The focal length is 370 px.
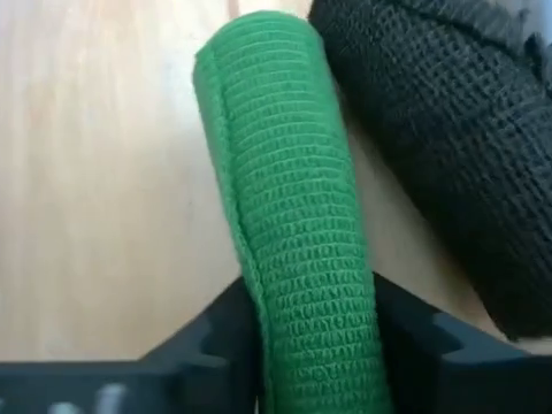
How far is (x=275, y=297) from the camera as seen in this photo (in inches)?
3.11

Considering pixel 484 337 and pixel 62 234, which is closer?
pixel 484 337

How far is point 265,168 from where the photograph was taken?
84mm

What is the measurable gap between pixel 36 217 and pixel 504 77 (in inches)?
5.32

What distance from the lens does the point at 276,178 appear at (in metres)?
0.08

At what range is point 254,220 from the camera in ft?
0.27

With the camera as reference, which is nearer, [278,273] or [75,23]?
[278,273]

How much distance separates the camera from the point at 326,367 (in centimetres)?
7.5

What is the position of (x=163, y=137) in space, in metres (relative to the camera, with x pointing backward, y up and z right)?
(-0.120, 0.022, -0.036)

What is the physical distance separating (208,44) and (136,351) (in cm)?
8.8

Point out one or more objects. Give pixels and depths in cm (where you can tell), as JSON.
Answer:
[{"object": "dark roll", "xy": [461, 151]}, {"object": "green ribbed bandage roll", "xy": [289, 231], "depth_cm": 8.1}]

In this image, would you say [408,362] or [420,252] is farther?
[420,252]

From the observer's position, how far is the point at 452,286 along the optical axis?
103 millimetres

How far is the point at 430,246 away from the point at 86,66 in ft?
0.42

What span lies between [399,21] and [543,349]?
0.295ft

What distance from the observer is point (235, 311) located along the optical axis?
0.07m

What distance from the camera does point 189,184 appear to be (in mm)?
116

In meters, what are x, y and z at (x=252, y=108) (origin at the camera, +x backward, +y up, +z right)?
(-0.086, 0.023, -0.006)
